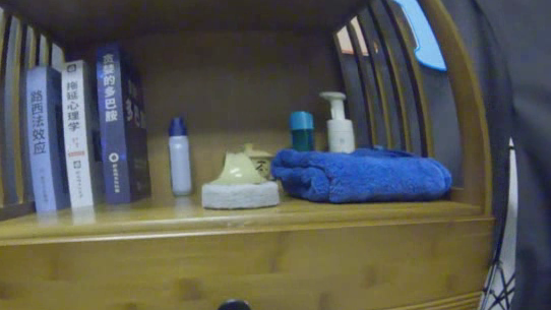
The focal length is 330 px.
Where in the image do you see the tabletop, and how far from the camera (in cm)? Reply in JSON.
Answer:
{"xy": [138, 219], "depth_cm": 24.9}

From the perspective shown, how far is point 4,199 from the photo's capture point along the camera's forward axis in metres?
0.295

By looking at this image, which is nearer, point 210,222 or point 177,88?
point 210,222

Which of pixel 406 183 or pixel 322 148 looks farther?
pixel 322 148

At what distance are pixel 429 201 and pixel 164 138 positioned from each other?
44.3 cm

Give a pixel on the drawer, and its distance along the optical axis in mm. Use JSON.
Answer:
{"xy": [138, 290], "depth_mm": 213}

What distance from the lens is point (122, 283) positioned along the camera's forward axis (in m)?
0.212

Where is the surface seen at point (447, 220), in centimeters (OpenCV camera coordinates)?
(16.7, 5.4, 28.2)

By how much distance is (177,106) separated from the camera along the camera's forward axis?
1.933 feet

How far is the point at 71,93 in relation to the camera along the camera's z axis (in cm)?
40.4

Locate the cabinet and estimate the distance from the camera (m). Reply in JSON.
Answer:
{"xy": [220, 275], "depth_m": 0.228}

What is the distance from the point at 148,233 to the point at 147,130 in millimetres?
386

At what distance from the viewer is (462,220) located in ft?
0.938

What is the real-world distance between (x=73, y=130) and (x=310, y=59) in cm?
46.8

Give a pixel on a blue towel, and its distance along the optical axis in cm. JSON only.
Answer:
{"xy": [361, 175], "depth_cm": 31.9}

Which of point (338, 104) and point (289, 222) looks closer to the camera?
point (289, 222)

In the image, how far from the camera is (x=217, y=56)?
62.0 cm

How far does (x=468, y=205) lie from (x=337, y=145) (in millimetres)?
272

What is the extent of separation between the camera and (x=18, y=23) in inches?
14.20

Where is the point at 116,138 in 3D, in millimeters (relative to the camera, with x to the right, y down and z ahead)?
(-207, -34, 412)

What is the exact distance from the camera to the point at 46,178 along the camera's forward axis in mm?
370
